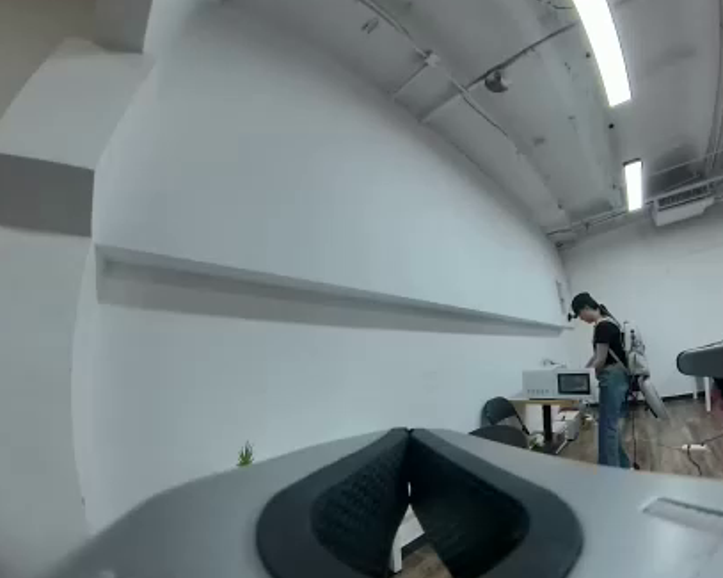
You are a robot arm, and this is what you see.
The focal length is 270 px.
Between the spot at pixel (514, 196) and the spot at pixel (345, 239), the lens is nearest to the spot at pixel (345, 239).
Between the spot at pixel (599, 226) and the spot at pixel (457, 386), the lens is nearest to the spot at pixel (457, 386).
Between the spot at pixel (322, 77) and the spot at pixel (519, 264), the lens is nearest to the spot at pixel (322, 77).
Along the camera's viewing axis, the spot at pixel (388, 310) is 5 feet out.
Measured point to point, the spot at pixel (519, 264) and the spot at pixel (599, 226) are 9 feet apart.
